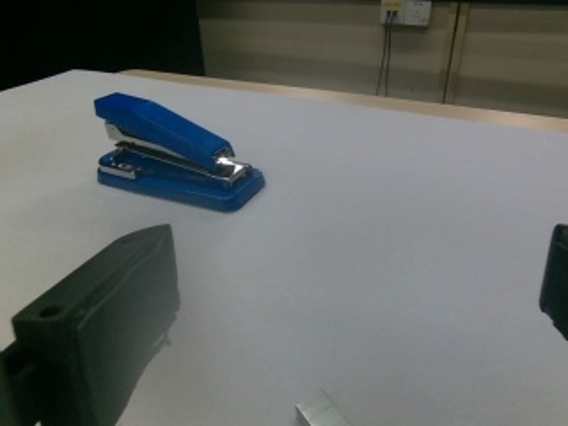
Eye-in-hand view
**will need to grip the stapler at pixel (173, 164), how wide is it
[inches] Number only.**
2

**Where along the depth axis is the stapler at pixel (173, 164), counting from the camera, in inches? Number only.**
11

